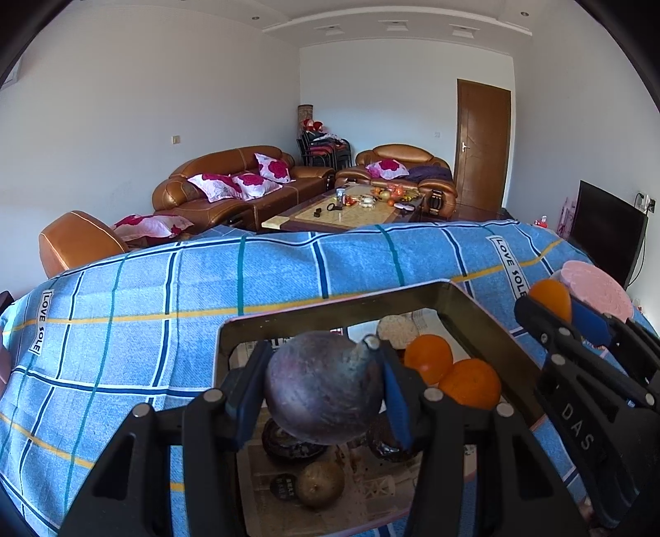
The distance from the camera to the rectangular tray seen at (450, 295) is 21 cm.
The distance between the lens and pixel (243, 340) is 19 cm.
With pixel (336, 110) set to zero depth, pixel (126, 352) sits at -327 cm.
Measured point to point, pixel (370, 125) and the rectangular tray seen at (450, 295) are 411 cm apart.
